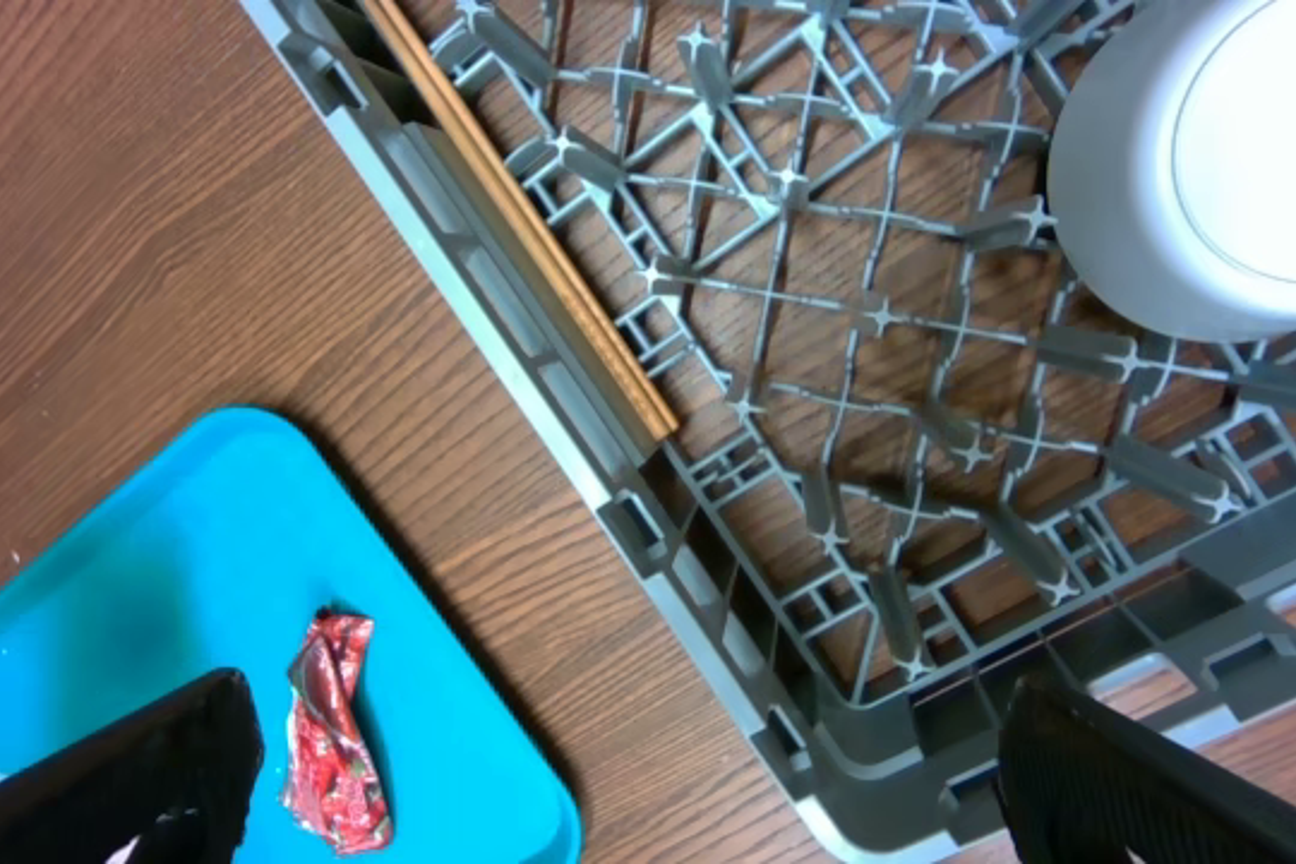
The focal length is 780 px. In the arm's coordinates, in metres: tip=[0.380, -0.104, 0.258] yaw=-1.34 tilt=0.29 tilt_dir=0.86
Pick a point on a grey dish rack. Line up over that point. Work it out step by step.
Grey dish rack: pixel (870, 740)
Where the gripper would land: (731, 397)
Error right in the image ≈ 0.063 m
Error up in the image ≈ -0.134 m
Image right, in the arm's axes = (cos(yaw), sin(yaw)) = (cos(-1.34), sin(-1.34)) = (0.229, -0.973)
Image up, in the arm's axes = (-sin(yaw), cos(yaw)) = (0.973, 0.229)
Move = error right × image right + error up × image up = 0.063 × (0.229, -0.973) + (-0.134) × (0.973, 0.229) = (-0.116, -0.092) m
New position = tip + move = (0.380, -0.104) + (-0.116, -0.092) = (0.264, -0.196) m
Length of the move = √((-0.116)² + (-0.092)²) = 0.148 m
Lined up already (within 0.02 m)? 0.148 ≥ 0.02, so no
